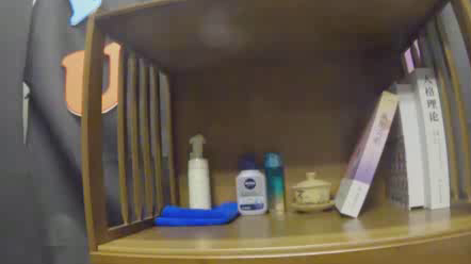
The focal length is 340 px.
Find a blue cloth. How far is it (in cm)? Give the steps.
Location: (178, 216)
Edges: (156, 217), (237, 212)
Size in pixels = √((237 - 156)² + (217 - 212)²) = 81 px
Real size ≈ 15.4 cm
Depth = focal length × real size / size in pixels = 340 × 15.4 / 81 = 64.6 cm
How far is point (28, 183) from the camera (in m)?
1.118
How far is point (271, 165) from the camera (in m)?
0.728
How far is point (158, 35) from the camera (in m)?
0.568
